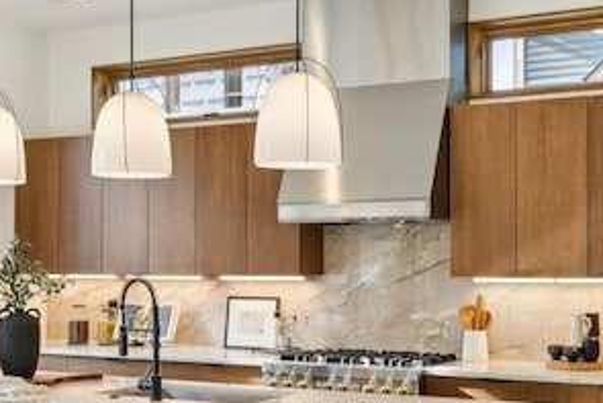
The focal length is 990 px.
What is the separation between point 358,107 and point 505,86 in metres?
0.82

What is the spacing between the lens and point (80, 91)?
6.85 meters

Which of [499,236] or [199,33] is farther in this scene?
[199,33]

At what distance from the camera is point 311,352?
540 centimetres

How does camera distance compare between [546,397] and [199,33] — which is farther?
[199,33]

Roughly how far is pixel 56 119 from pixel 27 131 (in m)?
0.22

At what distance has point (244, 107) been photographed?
6264 mm

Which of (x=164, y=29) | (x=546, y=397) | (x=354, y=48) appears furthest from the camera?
(x=164, y=29)

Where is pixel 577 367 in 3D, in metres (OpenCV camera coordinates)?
(1.34, 0.80, 4.69)

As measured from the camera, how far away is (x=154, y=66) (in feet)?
21.6

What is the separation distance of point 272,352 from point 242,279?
0.60 m

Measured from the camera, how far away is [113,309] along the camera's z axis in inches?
253

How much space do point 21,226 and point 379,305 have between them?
255 centimetres

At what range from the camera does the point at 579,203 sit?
4814 mm

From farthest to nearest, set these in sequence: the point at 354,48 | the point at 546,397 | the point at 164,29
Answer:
1. the point at 164,29
2. the point at 354,48
3. the point at 546,397

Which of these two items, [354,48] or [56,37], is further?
[56,37]

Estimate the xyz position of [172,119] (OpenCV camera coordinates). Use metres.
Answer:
(-0.84, -0.53, 6.54)

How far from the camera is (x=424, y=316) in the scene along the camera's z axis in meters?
5.55

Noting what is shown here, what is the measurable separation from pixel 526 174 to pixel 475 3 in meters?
1.10

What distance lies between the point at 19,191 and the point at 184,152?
133cm

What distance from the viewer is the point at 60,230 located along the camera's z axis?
21.4ft

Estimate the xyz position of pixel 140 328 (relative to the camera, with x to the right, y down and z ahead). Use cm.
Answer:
(-105, 83, 644)

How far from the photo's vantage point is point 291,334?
5959 mm
